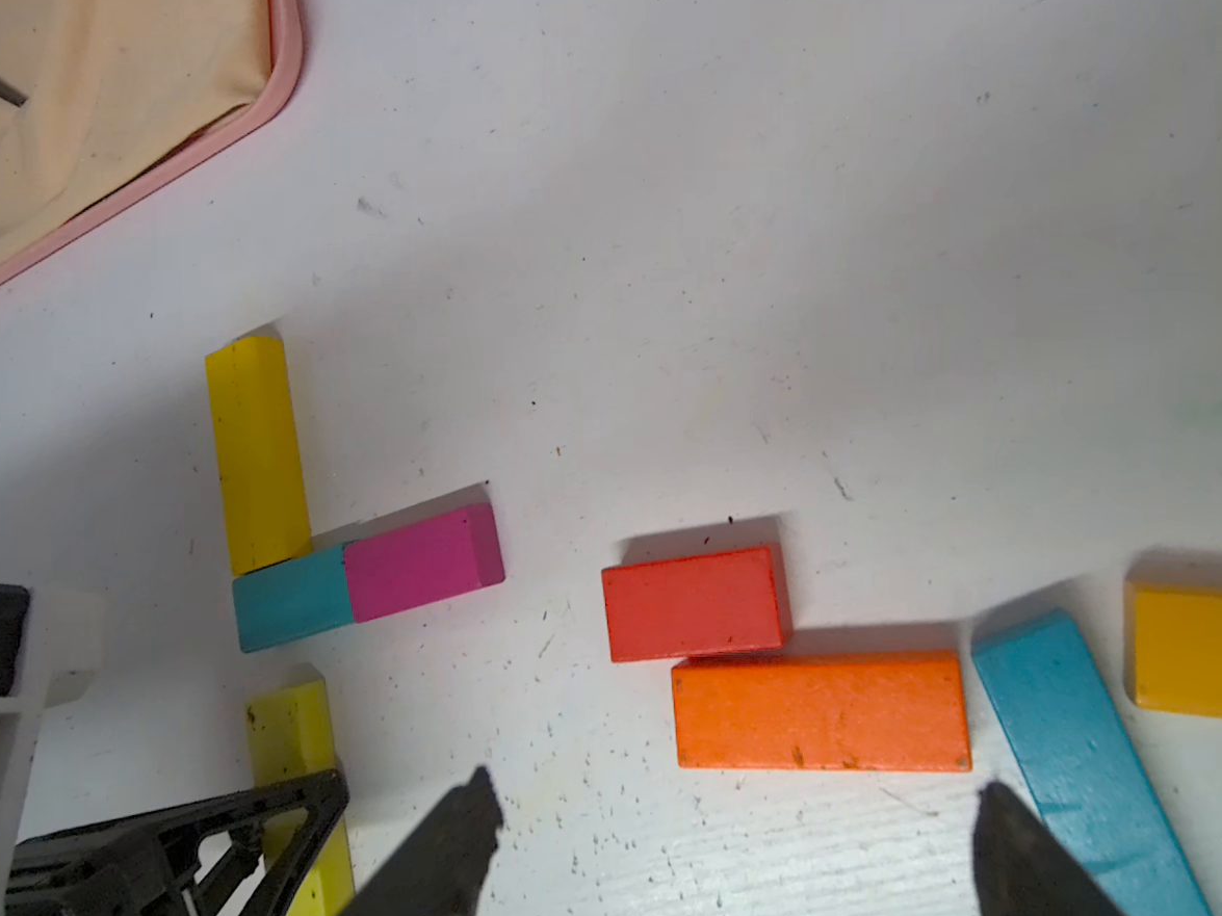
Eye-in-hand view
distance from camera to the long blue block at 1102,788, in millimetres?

188 mm, roughly.

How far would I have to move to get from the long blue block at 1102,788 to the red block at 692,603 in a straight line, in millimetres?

Estimated: 123 mm.

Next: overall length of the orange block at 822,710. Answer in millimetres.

I'd say 88 mm.

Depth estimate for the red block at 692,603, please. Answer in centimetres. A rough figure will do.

I'd say 23 cm.

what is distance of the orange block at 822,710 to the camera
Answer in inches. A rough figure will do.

Approximately 8 in.

